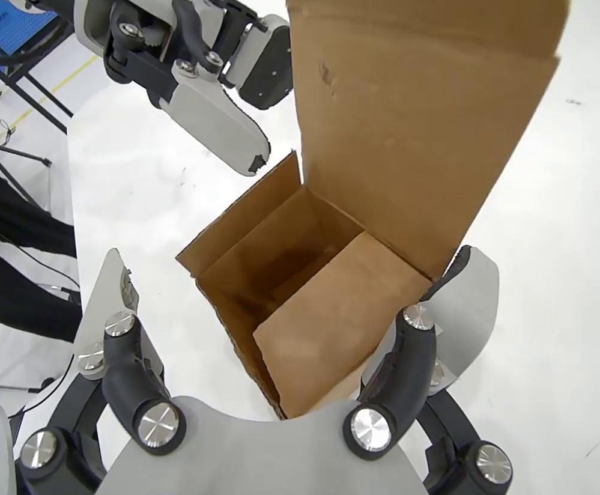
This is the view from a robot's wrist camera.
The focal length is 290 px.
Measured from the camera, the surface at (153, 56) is 119 mm away.
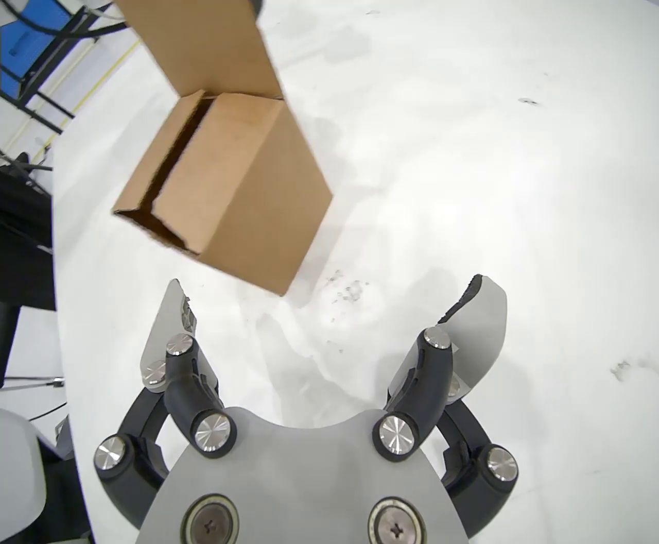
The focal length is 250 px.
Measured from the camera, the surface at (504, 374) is 112 mm away.
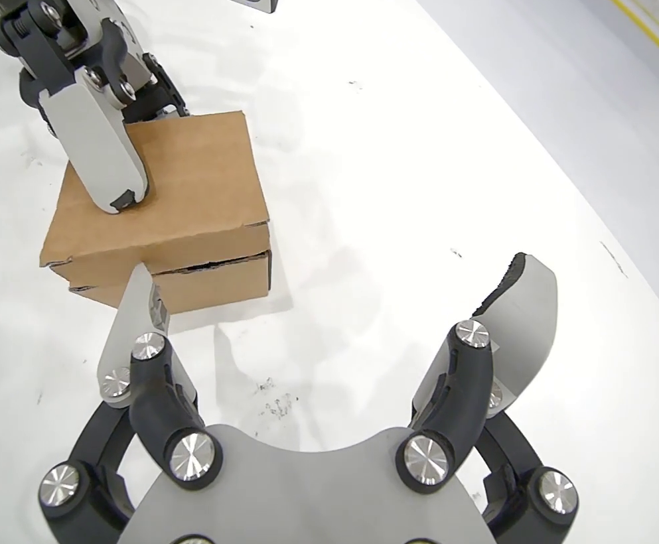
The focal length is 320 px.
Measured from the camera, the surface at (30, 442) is 173 mm away.
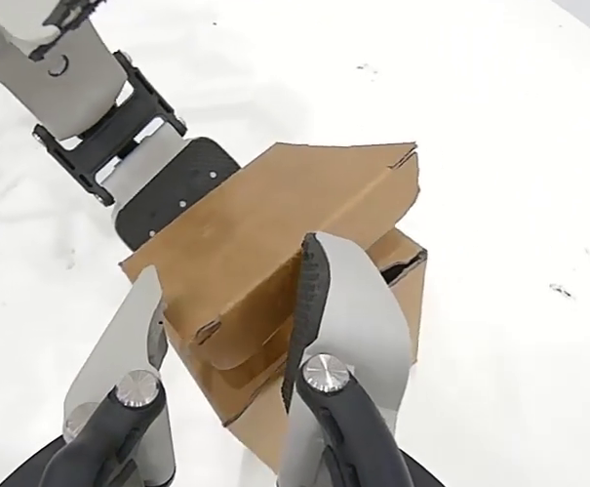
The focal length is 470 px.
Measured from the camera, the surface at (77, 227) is 271 mm away.
